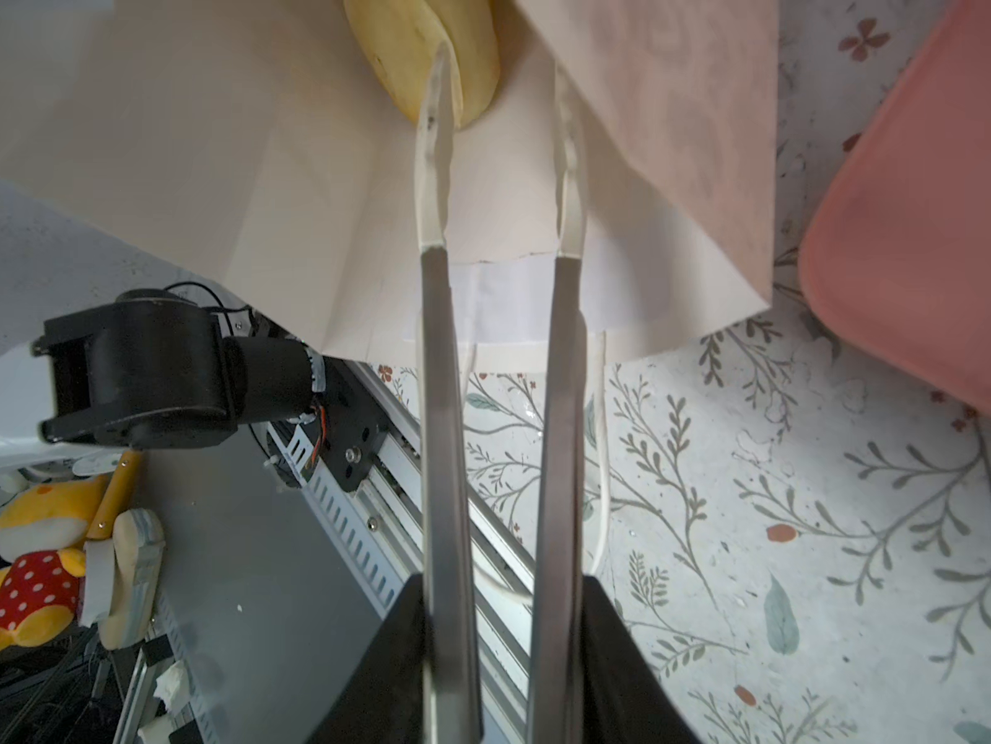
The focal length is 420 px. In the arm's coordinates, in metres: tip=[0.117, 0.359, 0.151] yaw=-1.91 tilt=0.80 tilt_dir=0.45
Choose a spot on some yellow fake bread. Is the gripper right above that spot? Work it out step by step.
Yellow fake bread: at (410, 44)
Where the gripper would land: (662, 487)
Gap right in the image ≈ -0.054 m
Gap up in the image ≈ 0.163 m
Image right, in the arm's axes = (cos(yaw), sin(yaw)) = (cos(-1.91), sin(-1.91)) = (-0.333, -0.943)
Image up, in the arm's axes = (-sin(yaw), cos(yaw)) = (0.943, -0.333)
Move = gap right · image right + gap up · image up = -0.054 · (-0.333, -0.943) + 0.163 · (0.943, -0.333) = (0.172, -0.003) m
Goal = tip + move = (0.117, 0.359) + (0.172, -0.003) = (0.289, 0.356) m
Distance to move = √(0.172² + (-0.003)²) = 0.172 m
Lined up (within 0.02 m)? 0.172 ≥ 0.02, so no
